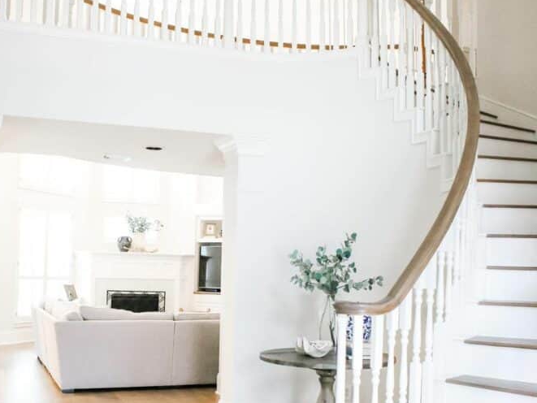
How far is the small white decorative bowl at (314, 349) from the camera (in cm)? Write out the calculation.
Edges: (295, 346), (333, 350)
Real size ≈ 24.0 cm
Size in pixels = sqrt((333 - 295)^2 + (350 - 346)^2) = 38 px
Focal length ≈ 670 px
Depth = focal length * real size / size in pixels = 670 * 24.0 / 38 = 423.2 cm
